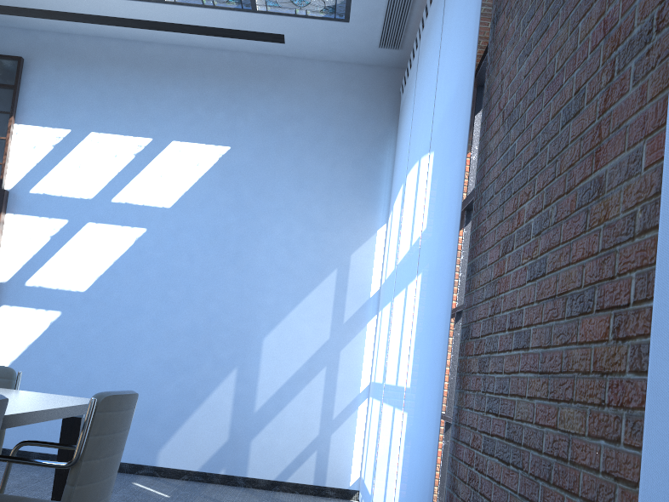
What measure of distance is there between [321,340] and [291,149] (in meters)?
1.80

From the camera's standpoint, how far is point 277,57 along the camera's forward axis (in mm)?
7225

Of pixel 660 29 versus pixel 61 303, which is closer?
pixel 660 29

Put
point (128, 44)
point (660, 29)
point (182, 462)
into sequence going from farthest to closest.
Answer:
point (128, 44) → point (182, 462) → point (660, 29)

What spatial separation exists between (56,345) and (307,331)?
7.53 feet

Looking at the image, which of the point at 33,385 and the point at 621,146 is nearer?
the point at 621,146

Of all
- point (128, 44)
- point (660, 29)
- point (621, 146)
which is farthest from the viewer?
point (128, 44)

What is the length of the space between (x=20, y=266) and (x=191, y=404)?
2.04 m

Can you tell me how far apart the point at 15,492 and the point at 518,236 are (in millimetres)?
4356

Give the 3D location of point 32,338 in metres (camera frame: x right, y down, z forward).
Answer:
(-2.76, 0.79, 6.74)

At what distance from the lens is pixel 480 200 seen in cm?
309

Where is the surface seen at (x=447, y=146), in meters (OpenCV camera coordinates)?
(0.54, -0.50, 3.69)

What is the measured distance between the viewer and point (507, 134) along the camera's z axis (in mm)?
2748

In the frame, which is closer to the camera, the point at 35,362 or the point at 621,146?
the point at 621,146

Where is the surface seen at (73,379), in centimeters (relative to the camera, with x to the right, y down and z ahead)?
(-237, 117, 669)

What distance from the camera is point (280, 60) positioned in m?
7.22

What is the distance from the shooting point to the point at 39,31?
7.21m

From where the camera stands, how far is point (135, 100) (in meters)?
7.12

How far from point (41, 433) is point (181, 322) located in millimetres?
1613

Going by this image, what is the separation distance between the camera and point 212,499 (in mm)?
5804

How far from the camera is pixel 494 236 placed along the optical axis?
9.03 ft

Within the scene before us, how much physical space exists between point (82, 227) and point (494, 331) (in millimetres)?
5243

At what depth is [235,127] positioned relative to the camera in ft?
23.3
